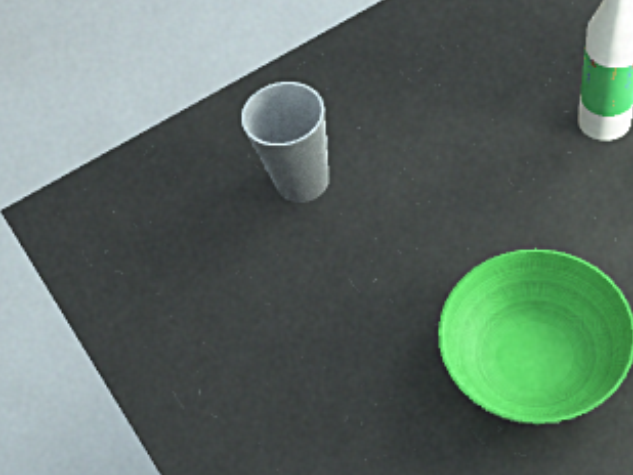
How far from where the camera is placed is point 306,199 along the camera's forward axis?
3.523ft

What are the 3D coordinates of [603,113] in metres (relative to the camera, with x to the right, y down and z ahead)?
(0.312, -0.136, 1.026)

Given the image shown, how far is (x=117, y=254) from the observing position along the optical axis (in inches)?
42.46

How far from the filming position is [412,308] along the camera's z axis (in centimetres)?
98.0

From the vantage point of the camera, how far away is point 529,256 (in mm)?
937

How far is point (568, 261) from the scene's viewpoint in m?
0.925

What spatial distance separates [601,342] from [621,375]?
64 millimetres

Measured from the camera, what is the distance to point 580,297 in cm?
93.1

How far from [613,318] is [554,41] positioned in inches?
15.91

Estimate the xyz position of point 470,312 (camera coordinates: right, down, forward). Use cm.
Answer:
(15.2, 7.4, 94.0)

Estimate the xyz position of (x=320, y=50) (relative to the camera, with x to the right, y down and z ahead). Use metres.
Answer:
(0.007, -0.230, 1.205)

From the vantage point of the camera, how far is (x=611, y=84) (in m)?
0.987

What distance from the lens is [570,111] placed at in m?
1.091

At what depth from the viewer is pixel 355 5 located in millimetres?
2366
